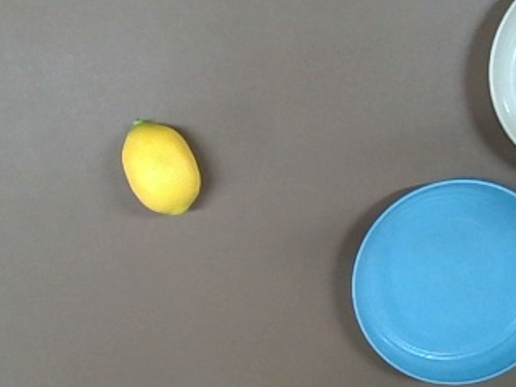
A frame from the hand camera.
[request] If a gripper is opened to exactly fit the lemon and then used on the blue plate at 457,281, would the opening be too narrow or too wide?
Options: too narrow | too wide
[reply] too narrow
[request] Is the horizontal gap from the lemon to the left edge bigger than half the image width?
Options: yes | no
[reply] no
